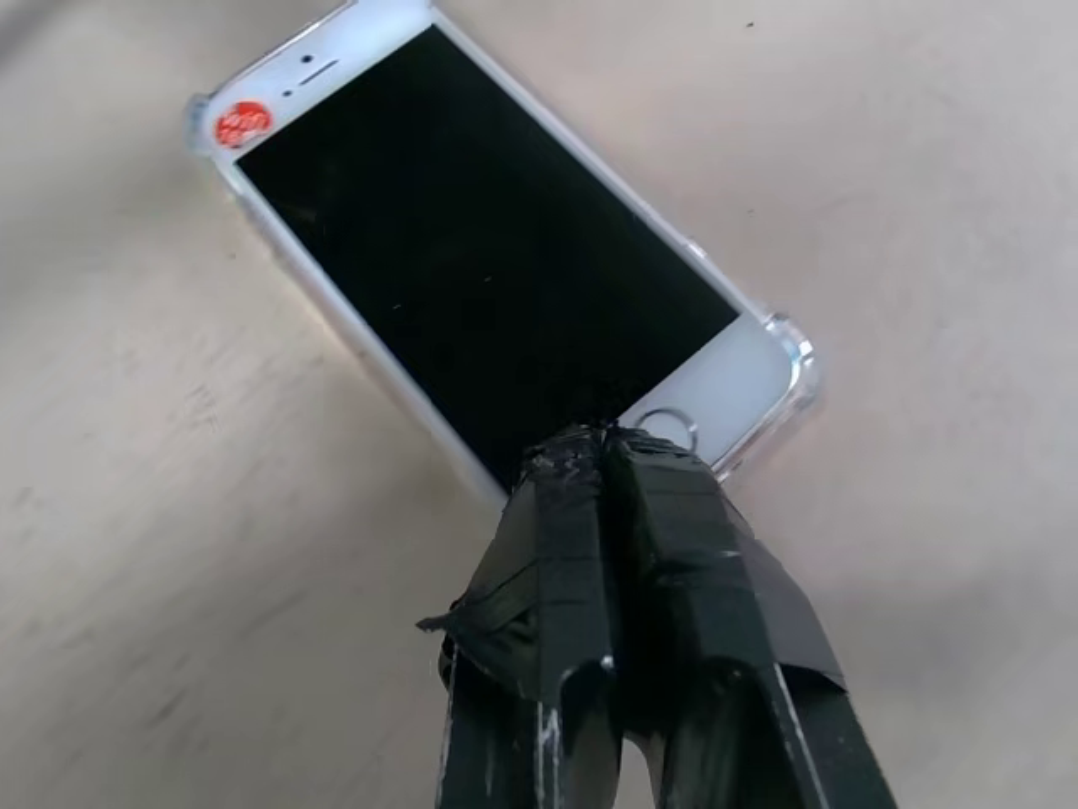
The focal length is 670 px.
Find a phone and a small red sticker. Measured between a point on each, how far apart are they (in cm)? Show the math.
Phone: pixel (517, 294), depth ≈ 11.3 cm
Small red sticker: pixel (248, 118), depth ≈ 12.8 cm
Difference in the image plane ≈ 6.4 cm
Depth difference = 12.8 - 11.3 = 1.5 cm
Straight-line distance = √(difference in the image plane² + depth difference²) = √(6.4² + 1.5²) = 6.6 cm
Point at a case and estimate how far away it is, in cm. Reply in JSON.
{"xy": [802, 388], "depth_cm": 10.4}
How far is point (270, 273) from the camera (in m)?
0.12
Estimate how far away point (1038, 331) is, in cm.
10.5
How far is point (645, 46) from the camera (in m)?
0.13
